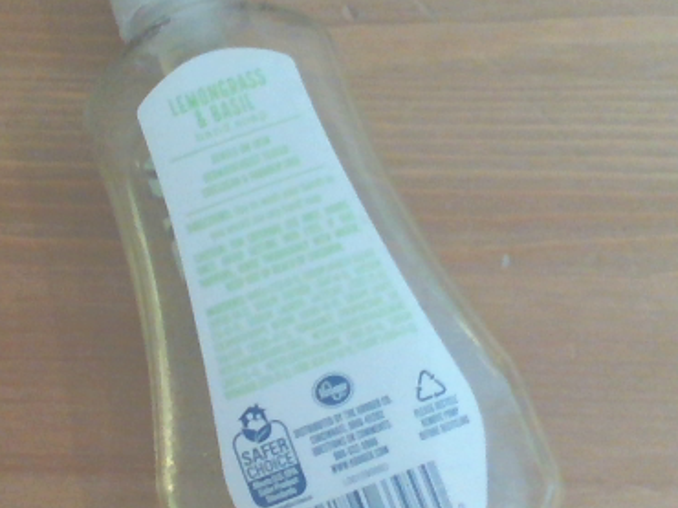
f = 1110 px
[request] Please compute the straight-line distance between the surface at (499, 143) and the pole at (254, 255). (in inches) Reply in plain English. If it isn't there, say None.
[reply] None
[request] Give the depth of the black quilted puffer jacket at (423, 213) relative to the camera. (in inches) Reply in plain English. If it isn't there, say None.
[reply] None
